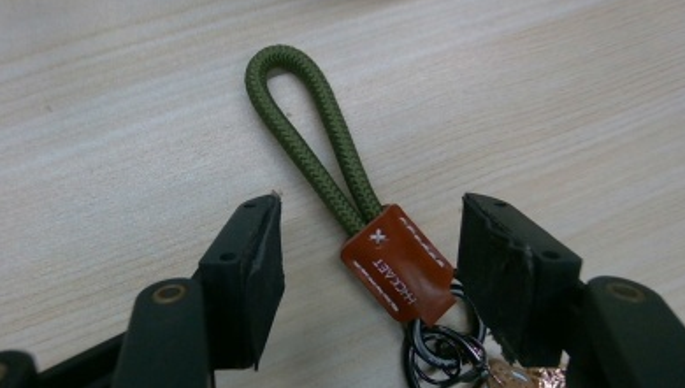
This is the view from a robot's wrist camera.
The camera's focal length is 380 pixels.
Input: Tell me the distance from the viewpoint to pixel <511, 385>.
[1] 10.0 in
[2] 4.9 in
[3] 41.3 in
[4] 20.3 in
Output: 2
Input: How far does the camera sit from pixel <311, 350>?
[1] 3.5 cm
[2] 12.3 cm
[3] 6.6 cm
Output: 2
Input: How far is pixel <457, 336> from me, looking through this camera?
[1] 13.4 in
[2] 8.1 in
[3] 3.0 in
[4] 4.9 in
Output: 4
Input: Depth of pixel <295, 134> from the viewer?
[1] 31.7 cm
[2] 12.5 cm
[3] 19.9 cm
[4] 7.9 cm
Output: 2
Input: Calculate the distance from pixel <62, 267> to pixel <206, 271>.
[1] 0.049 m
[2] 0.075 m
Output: 2
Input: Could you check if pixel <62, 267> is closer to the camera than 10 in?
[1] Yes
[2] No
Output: 1
